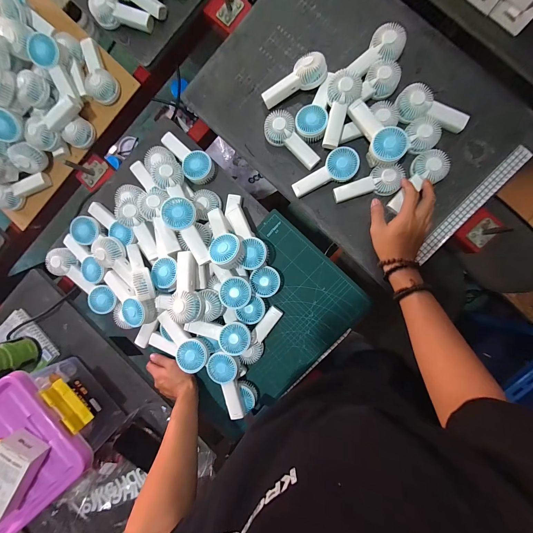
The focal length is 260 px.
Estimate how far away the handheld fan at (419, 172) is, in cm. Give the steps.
Edge pixels: (386, 206), (449, 159)
Real span ≈ 16.0 cm
Apparent span = √((449 - 386)² + (206 - 159)²) = 79 px
Distance = focal length × real span / apparent span = 260 × 16.0 / 79 = 52.7 cm
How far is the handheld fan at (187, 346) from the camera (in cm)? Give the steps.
Edge pixels: (158, 317), (206, 362)
Real span ≈ 13.7 cm
Apparent span = √((206 - 158)² + (362 - 317)²) = 66 px
Distance = focal length × real span / apparent span = 260 × 13.7 / 66 = 54.0 cm
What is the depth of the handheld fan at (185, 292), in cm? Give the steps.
Edge pixels: (179, 252), (192, 322)
Real span ≈ 13.9 cm
Apparent span = √((192 - 179)² + (322 - 252)²) = 71 px
Distance = focal length × real span / apparent span = 260 × 13.9 / 71 = 50.9 cm
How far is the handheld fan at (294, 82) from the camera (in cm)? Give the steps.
Edge pixels: (261, 96), (326, 63)
Real span ≈ 15.0 cm
Apparent span = √((326 - 261)² + (96 - 63)²) = 73 px
Distance = focal length × real span / apparent span = 260 × 15.0 / 73 = 53.4 cm
